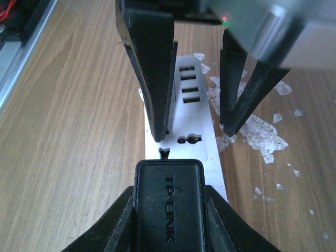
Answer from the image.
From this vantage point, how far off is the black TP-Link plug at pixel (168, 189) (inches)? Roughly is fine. Looks like 3 inches.
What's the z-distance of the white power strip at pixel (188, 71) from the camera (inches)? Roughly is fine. Looks like 7 inches.
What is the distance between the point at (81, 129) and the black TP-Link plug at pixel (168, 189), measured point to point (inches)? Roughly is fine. Estimated: 5 inches.
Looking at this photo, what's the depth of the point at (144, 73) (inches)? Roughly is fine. I'd say 4 inches.
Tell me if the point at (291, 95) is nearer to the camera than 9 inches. yes
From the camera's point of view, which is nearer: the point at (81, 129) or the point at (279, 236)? The point at (279, 236).
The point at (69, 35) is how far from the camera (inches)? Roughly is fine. It's roughly 10 inches from the lens.
